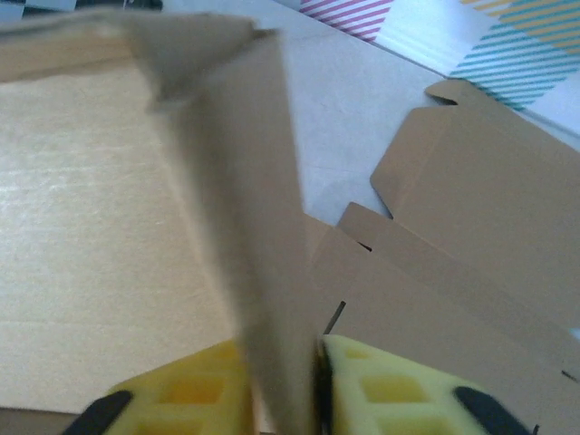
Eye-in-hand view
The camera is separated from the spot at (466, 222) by 336 millimeters.
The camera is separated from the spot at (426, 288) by 314 millimeters.
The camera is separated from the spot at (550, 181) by 355 millimeters.
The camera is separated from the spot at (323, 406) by 83 millimeters.
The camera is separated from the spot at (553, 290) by 331 millimeters.
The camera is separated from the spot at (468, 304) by 316 millimeters.
